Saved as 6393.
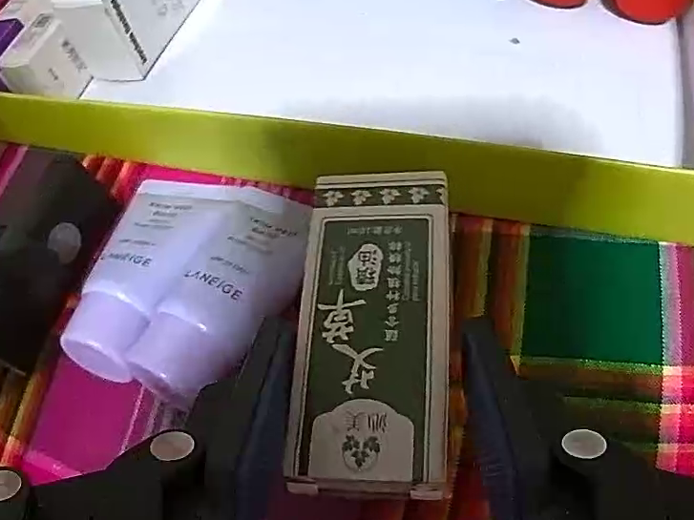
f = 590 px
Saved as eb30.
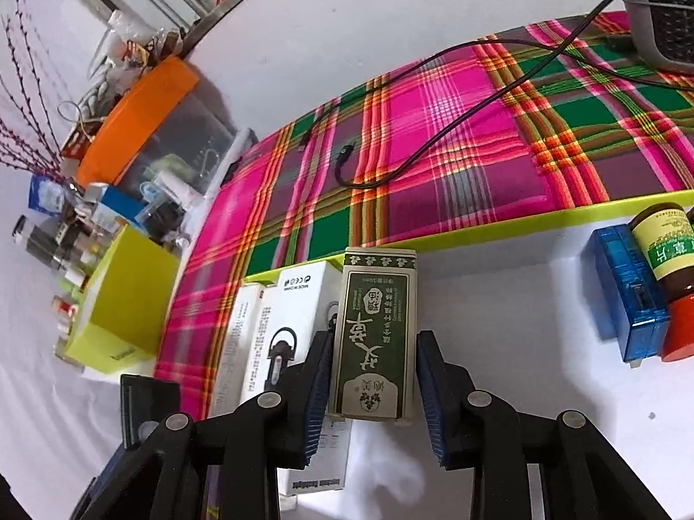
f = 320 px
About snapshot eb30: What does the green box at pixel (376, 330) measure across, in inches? 1.2 inches
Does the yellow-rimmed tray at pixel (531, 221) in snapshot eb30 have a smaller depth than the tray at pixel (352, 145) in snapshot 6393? yep
